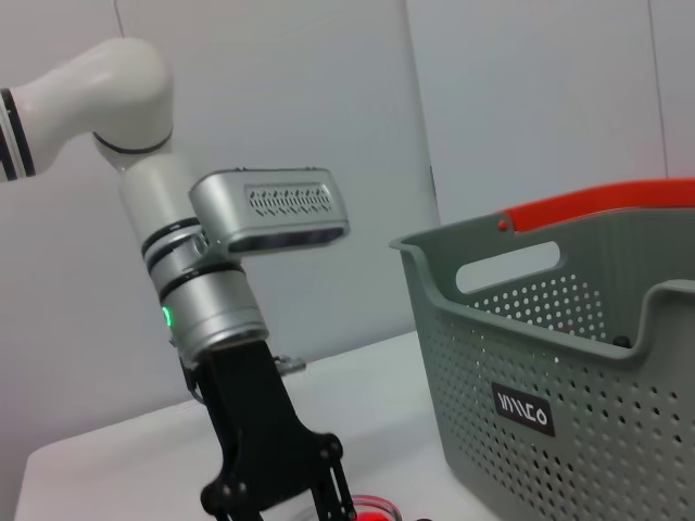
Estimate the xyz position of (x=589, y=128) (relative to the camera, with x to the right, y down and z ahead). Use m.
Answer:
(0.250, -0.143, 0.705)

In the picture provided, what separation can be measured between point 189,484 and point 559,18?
605 millimetres

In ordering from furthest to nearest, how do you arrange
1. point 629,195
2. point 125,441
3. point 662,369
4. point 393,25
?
point 393,25 → point 125,441 → point 629,195 → point 662,369

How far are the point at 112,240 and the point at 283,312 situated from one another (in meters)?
0.241

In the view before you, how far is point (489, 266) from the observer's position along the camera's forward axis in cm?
89.4

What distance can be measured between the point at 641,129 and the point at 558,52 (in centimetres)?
13.2

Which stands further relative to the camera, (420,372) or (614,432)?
(420,372)

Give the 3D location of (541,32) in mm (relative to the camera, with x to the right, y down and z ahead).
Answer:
(206, -254, 730)

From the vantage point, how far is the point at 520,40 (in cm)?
75.9

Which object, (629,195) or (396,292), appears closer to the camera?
(629,195)

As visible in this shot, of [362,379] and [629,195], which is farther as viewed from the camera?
[362,379]

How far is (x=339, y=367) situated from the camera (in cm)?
87.1

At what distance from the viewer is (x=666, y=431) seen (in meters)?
0.296

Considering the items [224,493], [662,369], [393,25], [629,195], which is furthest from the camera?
[393,25]

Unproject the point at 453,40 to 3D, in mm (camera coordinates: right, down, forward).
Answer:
(127, -286, 849)

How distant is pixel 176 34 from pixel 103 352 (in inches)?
16.25

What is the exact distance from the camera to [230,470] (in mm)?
405

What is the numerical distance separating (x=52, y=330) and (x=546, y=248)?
2.033ft

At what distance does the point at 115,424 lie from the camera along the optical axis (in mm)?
830

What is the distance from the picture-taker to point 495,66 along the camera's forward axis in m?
0.800

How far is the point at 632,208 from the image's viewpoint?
58.8 centimetres

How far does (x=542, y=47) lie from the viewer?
734 mm

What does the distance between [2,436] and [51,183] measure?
0.318m
